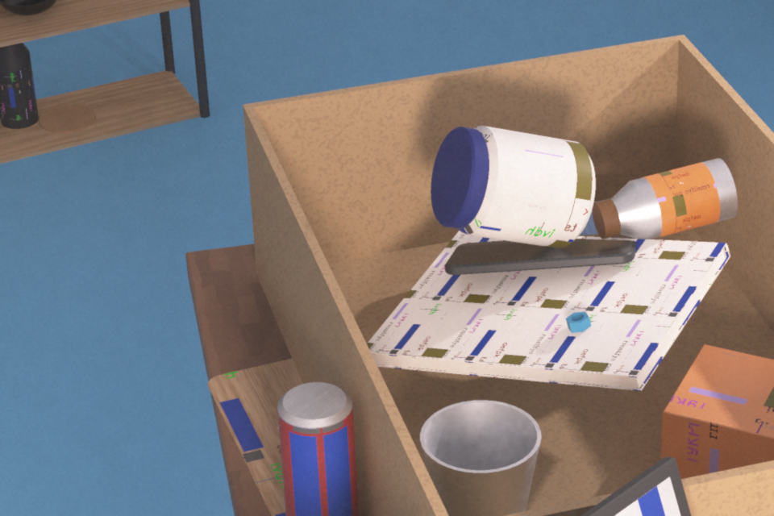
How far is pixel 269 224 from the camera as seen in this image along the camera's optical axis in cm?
176.8

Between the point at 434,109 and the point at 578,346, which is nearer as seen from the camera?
the point at 578,346

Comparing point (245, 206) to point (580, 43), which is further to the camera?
point (580, 43)

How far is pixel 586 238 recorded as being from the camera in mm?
1708

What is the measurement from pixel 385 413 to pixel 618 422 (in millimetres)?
315

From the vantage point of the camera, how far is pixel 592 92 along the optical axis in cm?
187.7

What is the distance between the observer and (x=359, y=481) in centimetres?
156.5

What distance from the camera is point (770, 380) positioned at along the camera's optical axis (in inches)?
63.01

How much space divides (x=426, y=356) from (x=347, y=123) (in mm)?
278

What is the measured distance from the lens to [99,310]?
3.02 meters

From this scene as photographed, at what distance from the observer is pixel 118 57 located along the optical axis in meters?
3.71

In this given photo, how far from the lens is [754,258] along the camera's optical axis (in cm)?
178.9

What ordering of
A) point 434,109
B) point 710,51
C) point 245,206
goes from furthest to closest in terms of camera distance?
point 710,51 > point 245,206 > point 434,109

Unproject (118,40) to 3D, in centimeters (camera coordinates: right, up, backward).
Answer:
(-47.7, 38.6, -376.7)

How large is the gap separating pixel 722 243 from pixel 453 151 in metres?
0.22

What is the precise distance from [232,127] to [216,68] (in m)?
0.22

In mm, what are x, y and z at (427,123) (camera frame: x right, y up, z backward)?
(35, 117, -1848)
